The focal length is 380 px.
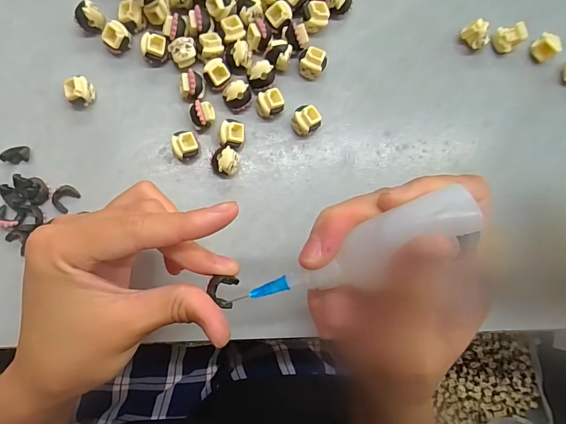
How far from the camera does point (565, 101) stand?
268mm

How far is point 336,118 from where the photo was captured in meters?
0.246

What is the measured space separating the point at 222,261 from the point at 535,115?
0.225 meters

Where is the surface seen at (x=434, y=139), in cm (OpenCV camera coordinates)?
(9.3, -4.5, 25.3)

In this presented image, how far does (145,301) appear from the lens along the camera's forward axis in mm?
165

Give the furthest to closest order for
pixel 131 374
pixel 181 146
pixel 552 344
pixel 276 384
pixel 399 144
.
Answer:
pixel 552 344
pixel 276 384
pixel 131 374
pixel 399 144
pixel 181 146

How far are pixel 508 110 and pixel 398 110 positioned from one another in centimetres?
7.1

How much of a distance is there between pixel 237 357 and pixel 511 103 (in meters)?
0.315

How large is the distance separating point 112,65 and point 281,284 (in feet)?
0.574

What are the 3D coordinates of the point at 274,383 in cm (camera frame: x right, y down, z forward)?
(-0.9, 16.7, 37.1)

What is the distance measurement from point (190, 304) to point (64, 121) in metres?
0.149

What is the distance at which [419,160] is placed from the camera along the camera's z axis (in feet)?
0.818

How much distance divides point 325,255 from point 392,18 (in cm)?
18.4

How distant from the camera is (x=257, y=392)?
1.206 ft

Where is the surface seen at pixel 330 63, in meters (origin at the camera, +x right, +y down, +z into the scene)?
(0.028, -0.093, 0.249)

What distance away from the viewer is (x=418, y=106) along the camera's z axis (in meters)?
0.254

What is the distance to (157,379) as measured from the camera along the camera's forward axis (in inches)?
13.21

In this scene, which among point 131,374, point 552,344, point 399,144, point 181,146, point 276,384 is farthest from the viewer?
point 552,344

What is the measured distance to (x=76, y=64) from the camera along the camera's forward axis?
22.8 centimetres

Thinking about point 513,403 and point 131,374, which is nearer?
point 131,374

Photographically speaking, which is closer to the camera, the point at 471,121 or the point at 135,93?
the point at 135,93

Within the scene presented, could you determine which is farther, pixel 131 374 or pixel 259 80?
pixel 131 374

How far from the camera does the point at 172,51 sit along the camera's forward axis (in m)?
0.224
